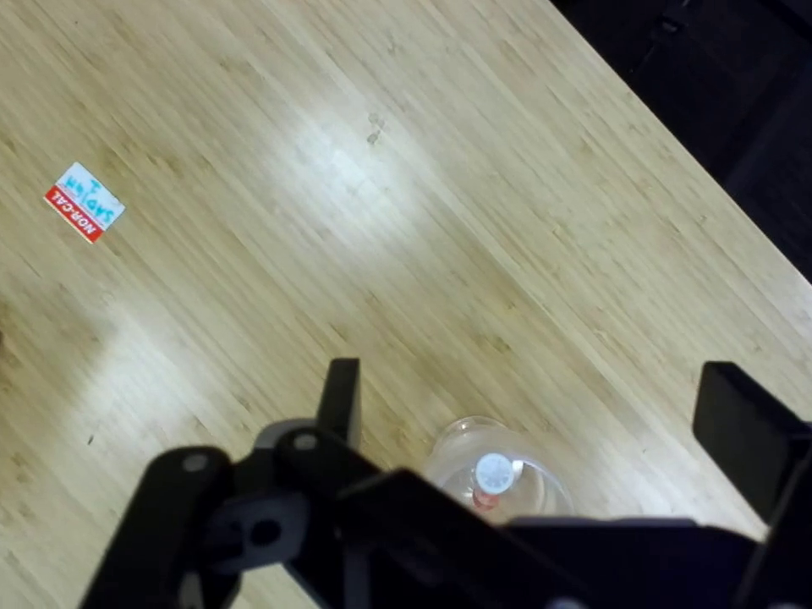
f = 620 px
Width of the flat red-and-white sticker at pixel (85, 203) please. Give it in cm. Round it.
Approximately 5 cm.
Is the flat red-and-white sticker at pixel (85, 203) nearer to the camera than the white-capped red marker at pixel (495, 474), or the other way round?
The white-capped red marker.
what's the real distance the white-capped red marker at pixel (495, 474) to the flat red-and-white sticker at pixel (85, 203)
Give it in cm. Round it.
Approximately 36 cm.
